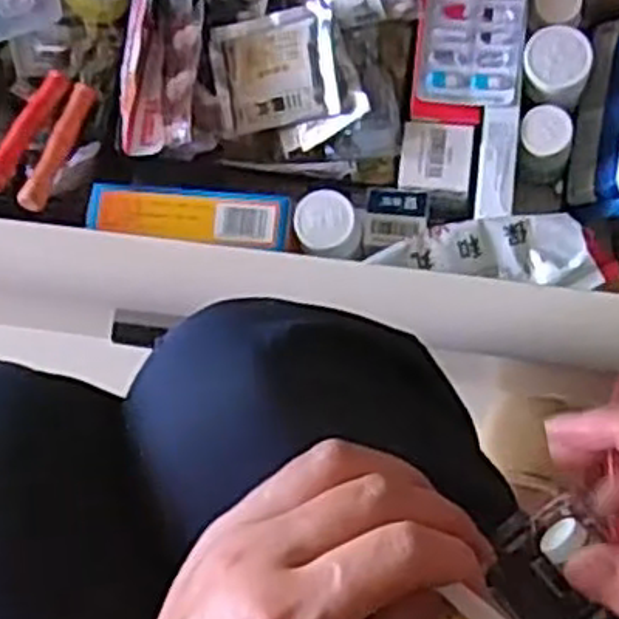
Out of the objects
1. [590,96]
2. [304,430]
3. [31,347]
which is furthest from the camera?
[31,347]

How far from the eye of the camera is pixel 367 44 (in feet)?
2.023

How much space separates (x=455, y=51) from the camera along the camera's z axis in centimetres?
57.8

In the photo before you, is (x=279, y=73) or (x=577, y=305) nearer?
(x=577, y=305)

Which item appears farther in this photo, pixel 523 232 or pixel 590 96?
pixel 590 96

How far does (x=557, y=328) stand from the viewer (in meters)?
0.493

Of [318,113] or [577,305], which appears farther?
[318,113]

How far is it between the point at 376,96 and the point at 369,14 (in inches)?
2.32

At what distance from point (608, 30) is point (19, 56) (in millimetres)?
367

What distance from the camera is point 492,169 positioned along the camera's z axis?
0.567 m

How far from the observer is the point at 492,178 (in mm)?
565

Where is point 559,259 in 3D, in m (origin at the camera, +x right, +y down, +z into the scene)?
(0.138, -0.028, 0.535)

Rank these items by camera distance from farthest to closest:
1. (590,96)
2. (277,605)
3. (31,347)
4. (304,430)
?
1. (31,347)
2. (590,96)
3. (304,430)
4. (277,605)

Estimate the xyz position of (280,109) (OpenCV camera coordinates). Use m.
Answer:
(-0.016, -0.118, 0.587)

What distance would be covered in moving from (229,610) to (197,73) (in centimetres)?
39.3

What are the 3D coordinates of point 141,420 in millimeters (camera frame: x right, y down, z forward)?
(-63, 42, 368)

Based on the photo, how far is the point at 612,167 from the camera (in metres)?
0.574

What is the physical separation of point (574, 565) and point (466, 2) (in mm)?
396

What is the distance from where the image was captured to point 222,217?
22.12 inches

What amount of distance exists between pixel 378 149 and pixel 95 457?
287mm

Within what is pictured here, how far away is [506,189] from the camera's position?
0.561 metres

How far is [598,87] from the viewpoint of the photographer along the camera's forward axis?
23.53 inches

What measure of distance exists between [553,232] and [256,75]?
7.83 inches
